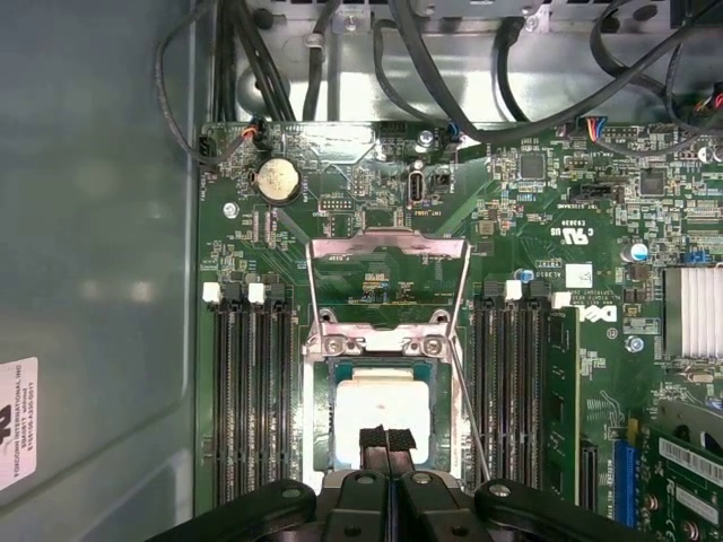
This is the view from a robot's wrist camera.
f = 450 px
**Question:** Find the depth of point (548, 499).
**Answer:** Its depth is about 10.4 cm.

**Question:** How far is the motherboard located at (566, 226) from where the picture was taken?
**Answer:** I'd estimate 21.9 cm.

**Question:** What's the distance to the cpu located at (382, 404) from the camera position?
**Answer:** I'd say 21.0 cm.

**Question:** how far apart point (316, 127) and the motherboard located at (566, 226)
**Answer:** The distance is about 13.3 cm.

